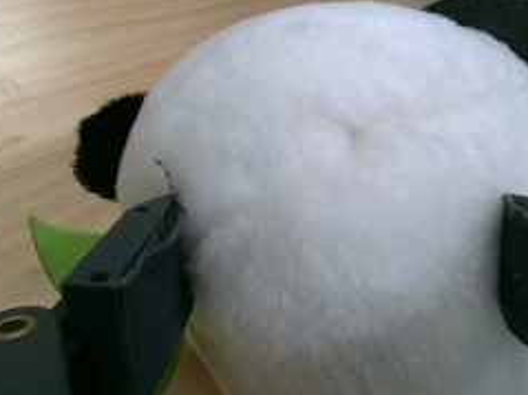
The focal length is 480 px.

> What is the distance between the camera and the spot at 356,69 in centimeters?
That's 9.8 cm.
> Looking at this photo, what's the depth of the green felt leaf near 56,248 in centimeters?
The green felt leaf near 56,248 sits about 17.0 cm away.
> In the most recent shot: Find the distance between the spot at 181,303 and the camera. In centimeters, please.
It's roughly 9.3 cm from the lens.
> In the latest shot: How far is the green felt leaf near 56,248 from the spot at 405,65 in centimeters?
13.1 cm
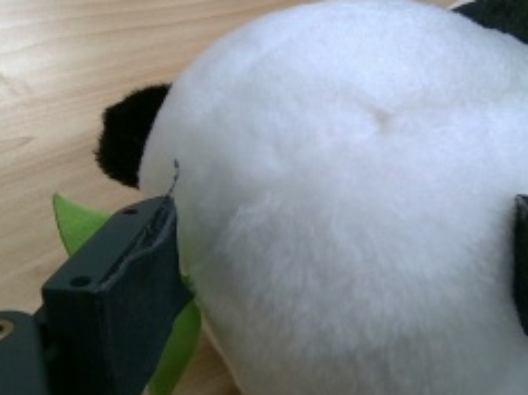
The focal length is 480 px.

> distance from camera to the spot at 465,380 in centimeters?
Maybe 8.5 cm.
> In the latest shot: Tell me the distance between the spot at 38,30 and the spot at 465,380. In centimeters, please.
Approximately 24.2 cm.
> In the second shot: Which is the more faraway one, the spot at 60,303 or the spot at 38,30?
The spot at 38,30 is the more distant one.
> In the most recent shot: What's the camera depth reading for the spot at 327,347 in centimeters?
The camera is 8.7 cm from the spot at 327,347.
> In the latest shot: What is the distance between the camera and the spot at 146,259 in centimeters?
I'd estimate 7.8 cm.
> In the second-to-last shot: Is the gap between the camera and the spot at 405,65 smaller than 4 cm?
no
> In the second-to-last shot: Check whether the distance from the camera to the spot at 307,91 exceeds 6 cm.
yes
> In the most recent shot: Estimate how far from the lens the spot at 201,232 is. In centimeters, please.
It's 9.9 cm away.
